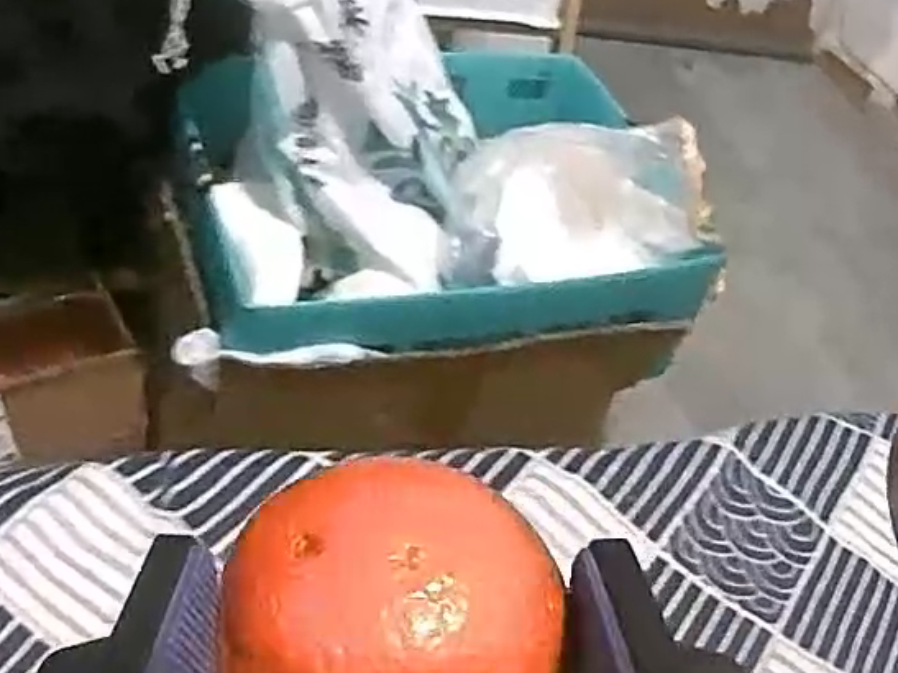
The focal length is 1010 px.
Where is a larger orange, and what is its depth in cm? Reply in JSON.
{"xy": [394, 603], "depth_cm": 10.7}
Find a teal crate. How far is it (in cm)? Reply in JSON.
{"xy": [514, 92], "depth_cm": 83.8}
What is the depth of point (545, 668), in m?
0.108
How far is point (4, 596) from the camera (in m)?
0.372
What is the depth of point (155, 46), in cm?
62.5
